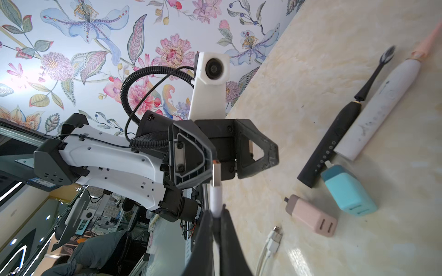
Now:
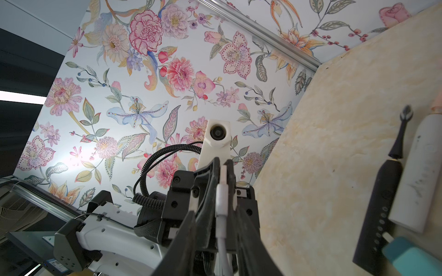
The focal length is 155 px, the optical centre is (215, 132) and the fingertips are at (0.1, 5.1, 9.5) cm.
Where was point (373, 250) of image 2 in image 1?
[314, 171]
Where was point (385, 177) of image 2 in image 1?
[343, 117]
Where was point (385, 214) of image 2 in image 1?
[332, 147]
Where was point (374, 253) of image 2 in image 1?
[314, 173]
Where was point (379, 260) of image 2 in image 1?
[316, 178]
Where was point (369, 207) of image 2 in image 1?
[322, 140]
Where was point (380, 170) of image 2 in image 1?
[342, 110]
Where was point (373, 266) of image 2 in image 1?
[310, 182]
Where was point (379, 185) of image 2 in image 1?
[337, 123]
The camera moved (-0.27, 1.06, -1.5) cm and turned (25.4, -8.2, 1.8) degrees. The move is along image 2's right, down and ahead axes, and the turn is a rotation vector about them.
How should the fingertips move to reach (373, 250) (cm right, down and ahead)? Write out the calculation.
Match in image 1: (314, 171)
Lens distortion: small, but non-square pixels can throw off triangulation
Estimated depth ≈ 17.7 cm
Right of the camera ≈ 18.1 cm
Down from the camera ≈ 12.6 cm
Offset = (right, down, depth) - fingertips = (18.1, 12.6, 17.7) - (0.1, 5.1, 9.5) = (18.0, 7.5, 8.2) cm
Between the fingers? no
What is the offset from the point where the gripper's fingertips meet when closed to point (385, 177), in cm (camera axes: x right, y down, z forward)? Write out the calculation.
Match in image 1: (343, 117)
Lens distortion: small, but non-square pixels can throw off triangulation
Estimated depth ≈ 20.1 cm
Right of the camera ≈ 22.1 cm
Down from the camera ≈ 5.5 cm
Offset = (right, down, depth) - fingertips = (22.1, 5.5, 20.1) - (0.1, 5.1, 9.5) = (22.0, 0.4, 10.6) cm
Between the fingers? no
